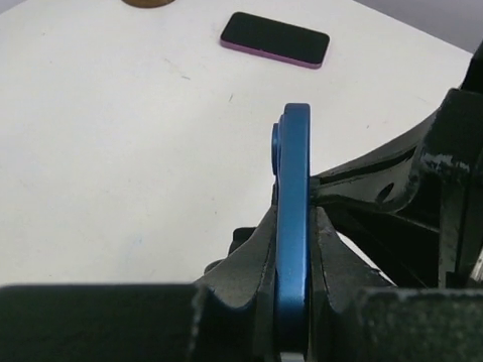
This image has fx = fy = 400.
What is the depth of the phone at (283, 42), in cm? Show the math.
True size ≈ 13.7 cm
Endpoints: (225, 27), (325, 53)
Size in pixels = sqrt((325 - 225)^2 + (53 - 27)^2) = 103 px
Depth = focal length * true size / size in pixels = 400 * 13.7 / 103 = 53.2 cm
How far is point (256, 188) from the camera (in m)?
0.410
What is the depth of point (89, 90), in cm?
46.4
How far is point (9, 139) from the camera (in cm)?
42.1
